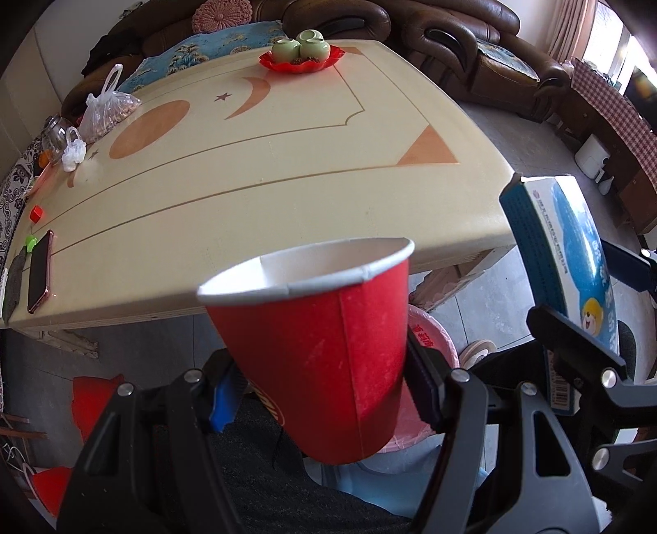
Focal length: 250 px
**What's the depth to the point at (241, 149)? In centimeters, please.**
30.7 cm

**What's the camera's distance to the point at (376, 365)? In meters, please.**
0.071 m

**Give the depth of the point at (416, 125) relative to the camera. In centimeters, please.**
33.5 cm

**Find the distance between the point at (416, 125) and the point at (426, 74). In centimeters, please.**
114.9 cm

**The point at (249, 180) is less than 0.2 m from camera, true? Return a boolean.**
false

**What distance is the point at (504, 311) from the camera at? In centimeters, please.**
66.6 cm

